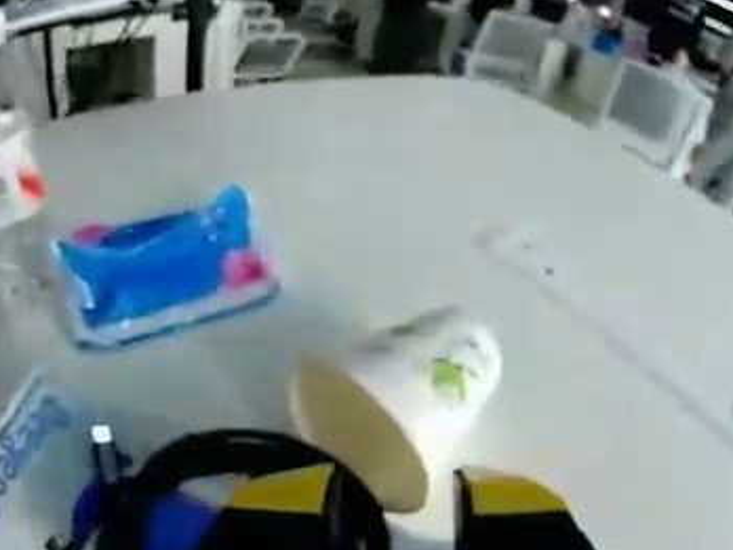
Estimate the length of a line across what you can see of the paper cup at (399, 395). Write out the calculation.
Real span ≈ 5.5 cm
Endpoints: (336, 356), (462, 433)
Span in pixels = √((462 - 336)² + (433 - 356)²) = 148 px
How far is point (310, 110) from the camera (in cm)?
54.2
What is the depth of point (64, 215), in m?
0.28
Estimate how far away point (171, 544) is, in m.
0.13
